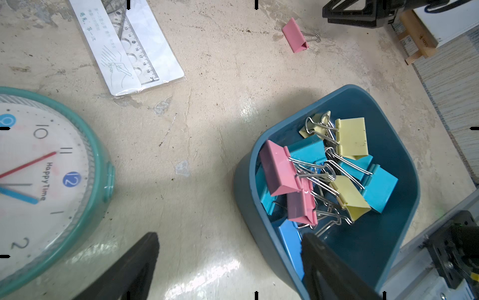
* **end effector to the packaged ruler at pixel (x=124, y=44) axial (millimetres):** 142
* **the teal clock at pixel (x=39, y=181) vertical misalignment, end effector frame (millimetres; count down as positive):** -22
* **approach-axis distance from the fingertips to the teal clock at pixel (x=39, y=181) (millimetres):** 22
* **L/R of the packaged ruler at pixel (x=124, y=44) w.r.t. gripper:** left
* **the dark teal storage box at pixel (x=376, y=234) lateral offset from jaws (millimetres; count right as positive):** 163
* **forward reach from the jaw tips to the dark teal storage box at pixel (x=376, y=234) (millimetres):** 67
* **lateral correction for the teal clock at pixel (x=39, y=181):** left
